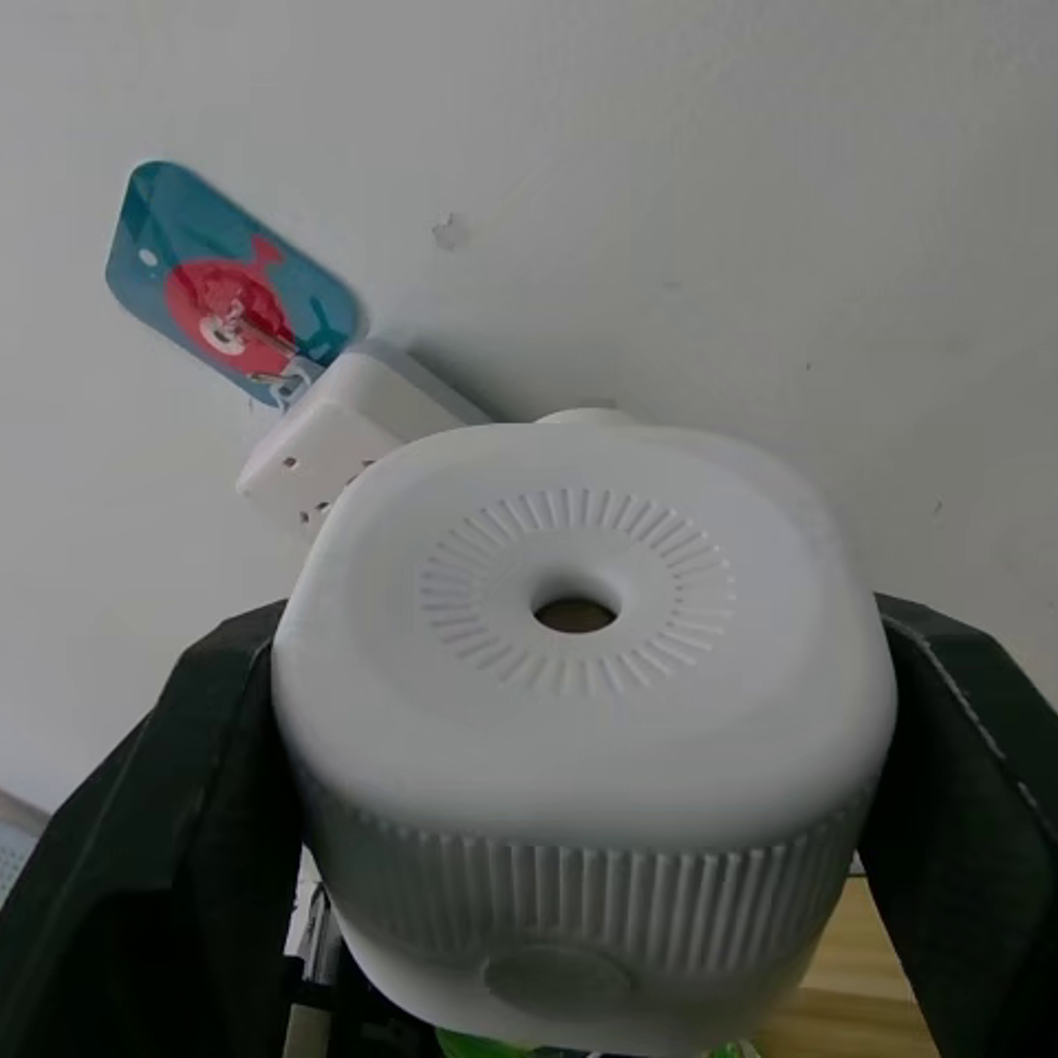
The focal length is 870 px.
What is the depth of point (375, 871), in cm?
7.1
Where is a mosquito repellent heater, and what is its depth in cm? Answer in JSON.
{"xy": [585, 693], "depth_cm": 7.1}
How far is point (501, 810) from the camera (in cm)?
6.5
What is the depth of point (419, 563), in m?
0.083
